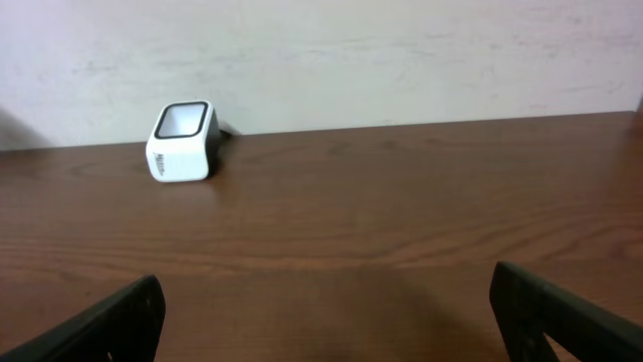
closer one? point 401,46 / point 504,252 point 504,252
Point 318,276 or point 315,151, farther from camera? point 315,151
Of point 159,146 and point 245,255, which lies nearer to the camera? point 245,255
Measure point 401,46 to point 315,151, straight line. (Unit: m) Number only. 0.228
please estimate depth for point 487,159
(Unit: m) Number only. 0.490
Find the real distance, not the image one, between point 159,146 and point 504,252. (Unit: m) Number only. 0.454
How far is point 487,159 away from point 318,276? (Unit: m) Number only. 0.333
